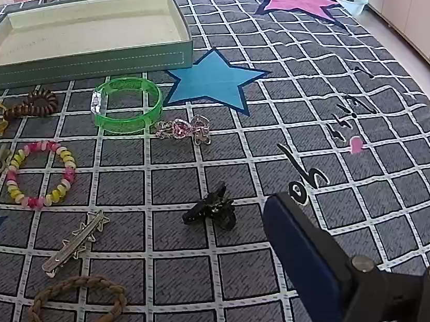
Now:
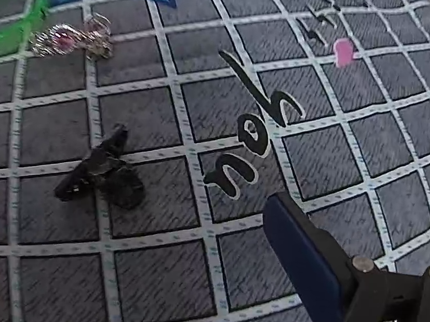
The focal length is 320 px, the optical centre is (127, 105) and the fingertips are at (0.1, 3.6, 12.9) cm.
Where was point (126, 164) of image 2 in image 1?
[229, 203]
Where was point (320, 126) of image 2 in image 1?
[338, 189]
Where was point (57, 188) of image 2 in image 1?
[183, 216]
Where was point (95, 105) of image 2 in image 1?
[202, 172]
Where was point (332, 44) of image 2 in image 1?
[348, 140]
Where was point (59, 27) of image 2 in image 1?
[176, 121]
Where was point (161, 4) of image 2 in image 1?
[240, 112]
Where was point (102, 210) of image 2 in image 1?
[210, 231]
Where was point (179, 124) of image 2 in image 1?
[254, 185]
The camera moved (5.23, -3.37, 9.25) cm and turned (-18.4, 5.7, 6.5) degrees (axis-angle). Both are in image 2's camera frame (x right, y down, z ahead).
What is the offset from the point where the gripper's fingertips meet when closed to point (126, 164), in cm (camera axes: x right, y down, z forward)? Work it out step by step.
Same point in image 1: (229, 203)
Lens distortion: too large to triangulate
Depth ≈ 13.1 cm
Right of the camera = (x - centre x) · depth / focal length = (126 - 127) · 13.1 / 320 = 0.0 cm
Down from the camera = (y - centre y) · depth / focal length = (164 - 105) · 13.1 / 320 = 2.4 cm
Offset = (right, down, depth) - fingertips = (0.0, 2.4, 13.1) - (0.1, 3.6, 12.9) = (-0.1, -1.2, 0.2) cm
Between the fingers? maybe
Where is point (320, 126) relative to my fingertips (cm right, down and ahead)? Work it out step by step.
Same point in image 1: (338, 189)
Lens distortion: too large to triangulate
Depth ≈ 14.1 cm
Right of the camera ≈ 9.8 cm
Down from the camera ≈ 1.1 cm
Offset = (right, down, depth) - fingertips = (9.8, 1.1, 14.1) - (0.1, 3.6, 12.9) = (9.7, -2.5, 1.2) cm
Between the fingers? no
